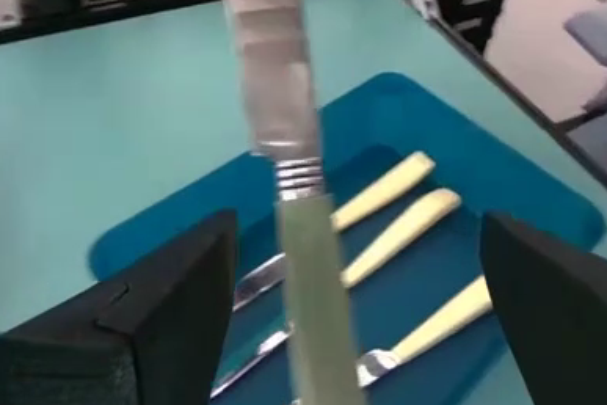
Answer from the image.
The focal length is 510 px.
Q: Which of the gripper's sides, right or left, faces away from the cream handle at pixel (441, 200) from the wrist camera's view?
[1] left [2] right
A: [1] left
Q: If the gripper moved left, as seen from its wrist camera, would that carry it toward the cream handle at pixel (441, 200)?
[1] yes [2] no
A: [2] no
